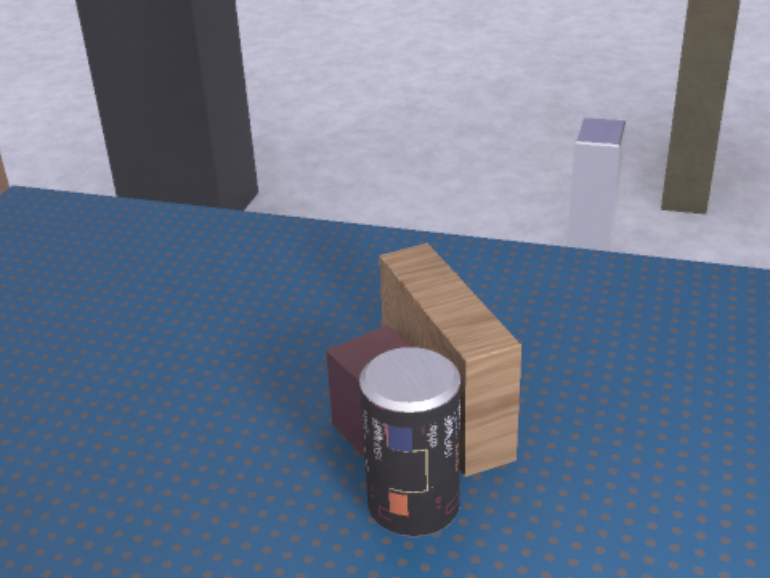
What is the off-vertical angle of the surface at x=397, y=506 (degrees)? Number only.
0
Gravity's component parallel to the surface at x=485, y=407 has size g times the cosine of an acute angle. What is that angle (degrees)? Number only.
0
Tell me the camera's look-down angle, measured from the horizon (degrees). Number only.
34
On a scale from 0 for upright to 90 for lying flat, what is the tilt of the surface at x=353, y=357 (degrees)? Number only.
90
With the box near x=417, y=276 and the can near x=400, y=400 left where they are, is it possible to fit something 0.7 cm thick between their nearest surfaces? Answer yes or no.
yes
